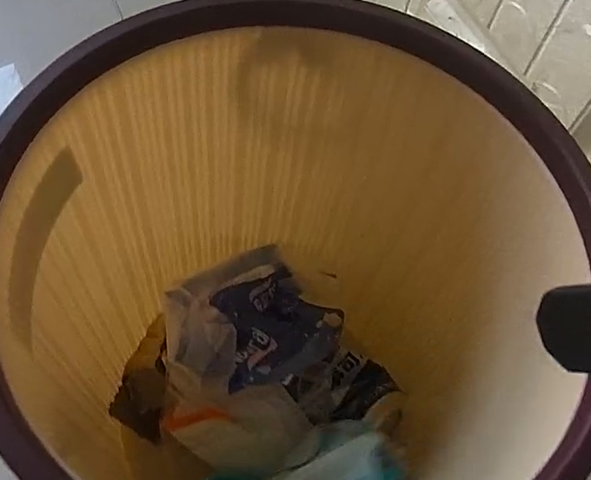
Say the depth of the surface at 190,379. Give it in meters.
The camera is separated from the surface at 190,379 by 0.340 meters.
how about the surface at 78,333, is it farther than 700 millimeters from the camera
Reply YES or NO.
NO.
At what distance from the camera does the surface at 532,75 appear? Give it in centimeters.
The camera is separated from the surface at 532,75 by 41.1 centimeters.
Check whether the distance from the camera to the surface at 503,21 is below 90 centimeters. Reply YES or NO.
YES.
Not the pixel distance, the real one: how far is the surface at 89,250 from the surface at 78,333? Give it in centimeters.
distance from the surface at 89,250 to the surface at 78,333 is roughly 4.6 centimeters
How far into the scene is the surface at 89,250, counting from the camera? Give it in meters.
The range from the camera to the surface at 89,250 is 0.321 meters.
